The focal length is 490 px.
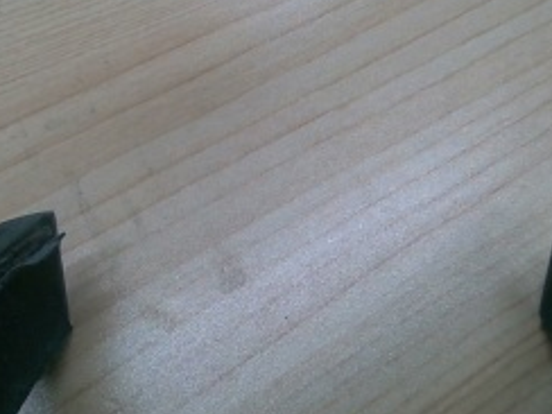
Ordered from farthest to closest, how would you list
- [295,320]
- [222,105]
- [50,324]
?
1. [222,105]
2. [295,320]
3. [50,324]

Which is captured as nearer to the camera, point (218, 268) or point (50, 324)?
point (50, 324)

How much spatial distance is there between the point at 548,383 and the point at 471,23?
92 mm

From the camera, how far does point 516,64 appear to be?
129 millimetres

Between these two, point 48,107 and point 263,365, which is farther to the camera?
point 48,107

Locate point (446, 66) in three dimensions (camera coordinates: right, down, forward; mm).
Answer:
(44, -36, 127)

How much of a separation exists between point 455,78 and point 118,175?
0.087 m

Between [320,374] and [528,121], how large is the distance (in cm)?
7.9

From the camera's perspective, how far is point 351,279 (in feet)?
0.335

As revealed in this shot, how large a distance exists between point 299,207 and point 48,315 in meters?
0.055

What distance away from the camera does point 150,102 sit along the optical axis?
0.391 ft

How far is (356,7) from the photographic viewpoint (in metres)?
0.135

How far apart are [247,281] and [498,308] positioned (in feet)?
0.167

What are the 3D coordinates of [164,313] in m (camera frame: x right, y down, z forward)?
(-0.023, 0.021, 0.098)

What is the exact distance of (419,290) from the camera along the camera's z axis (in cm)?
10.2

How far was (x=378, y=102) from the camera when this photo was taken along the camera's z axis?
12.2cm

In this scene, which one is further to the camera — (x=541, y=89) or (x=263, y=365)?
(x=541, y=89)

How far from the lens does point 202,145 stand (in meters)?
0.114

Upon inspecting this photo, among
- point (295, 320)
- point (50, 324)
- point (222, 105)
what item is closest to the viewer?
point (50, 324)

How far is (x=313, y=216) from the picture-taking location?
10.8 cm

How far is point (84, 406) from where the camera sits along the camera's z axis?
0.090 m

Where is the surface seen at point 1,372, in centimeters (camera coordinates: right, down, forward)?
(-3.8, 2.3, 6.6)

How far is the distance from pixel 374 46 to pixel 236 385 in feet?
0.297
